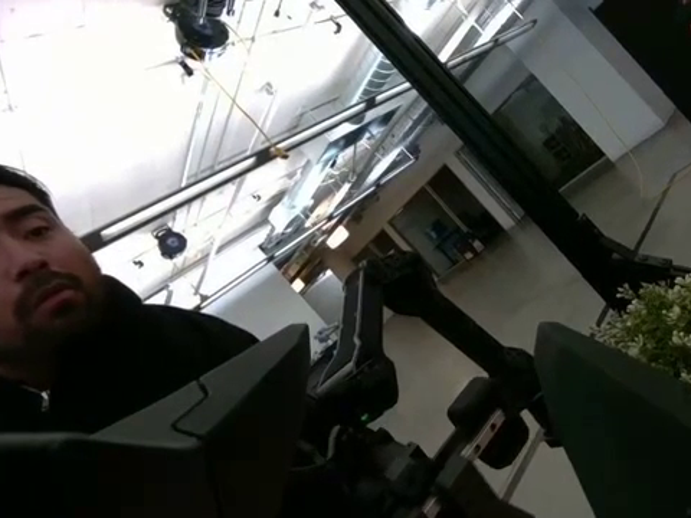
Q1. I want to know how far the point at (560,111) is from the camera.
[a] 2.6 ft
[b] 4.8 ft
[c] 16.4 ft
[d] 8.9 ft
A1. c

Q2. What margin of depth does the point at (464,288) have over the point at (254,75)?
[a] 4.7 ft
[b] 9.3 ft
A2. a

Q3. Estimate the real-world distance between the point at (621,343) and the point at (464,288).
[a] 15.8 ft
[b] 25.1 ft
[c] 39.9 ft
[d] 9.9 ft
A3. a

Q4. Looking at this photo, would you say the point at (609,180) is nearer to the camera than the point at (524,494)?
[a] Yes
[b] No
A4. b

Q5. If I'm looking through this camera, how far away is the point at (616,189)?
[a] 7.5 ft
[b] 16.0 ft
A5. b

